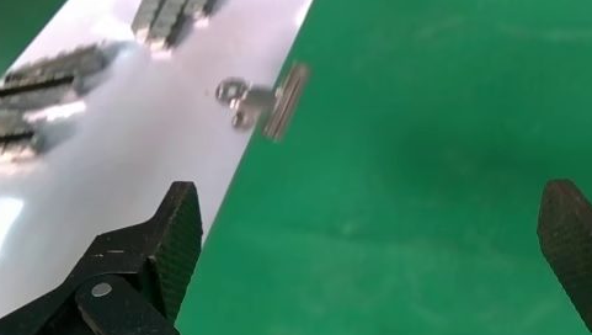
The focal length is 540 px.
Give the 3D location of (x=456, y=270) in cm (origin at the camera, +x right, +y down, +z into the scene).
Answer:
(8.7, 5.6, 28.7)

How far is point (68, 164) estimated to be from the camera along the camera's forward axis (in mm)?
567

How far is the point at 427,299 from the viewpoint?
0.923ft

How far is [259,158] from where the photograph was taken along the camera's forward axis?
0.37 meters

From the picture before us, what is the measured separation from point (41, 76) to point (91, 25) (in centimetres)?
12.3

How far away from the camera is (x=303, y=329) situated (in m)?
0.29

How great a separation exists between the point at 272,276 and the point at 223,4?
47.2cm

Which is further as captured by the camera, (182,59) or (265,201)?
(182,59)

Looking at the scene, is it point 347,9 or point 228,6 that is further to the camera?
point 228,6

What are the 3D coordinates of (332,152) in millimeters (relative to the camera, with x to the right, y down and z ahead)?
(25, -10, 359)

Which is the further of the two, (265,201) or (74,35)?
(74,35)

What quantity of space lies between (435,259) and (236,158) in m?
0.27

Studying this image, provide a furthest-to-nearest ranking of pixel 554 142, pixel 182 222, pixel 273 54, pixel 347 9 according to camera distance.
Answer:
pixel 273 54, pixel 347 9, pixel 554 142, pixel 182 222

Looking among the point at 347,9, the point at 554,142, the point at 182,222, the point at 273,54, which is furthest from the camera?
the point at 273,54

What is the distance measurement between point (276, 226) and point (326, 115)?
0.09m

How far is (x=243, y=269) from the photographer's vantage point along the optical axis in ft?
1.05

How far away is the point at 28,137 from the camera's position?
1.924 ft

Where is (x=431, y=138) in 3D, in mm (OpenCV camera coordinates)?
(89, -19, 345)

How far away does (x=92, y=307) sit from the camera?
104 mm

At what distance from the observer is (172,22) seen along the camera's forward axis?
0.67m

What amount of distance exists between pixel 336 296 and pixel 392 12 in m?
0.24

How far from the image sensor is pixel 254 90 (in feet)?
1.36

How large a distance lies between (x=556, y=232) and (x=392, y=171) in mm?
195
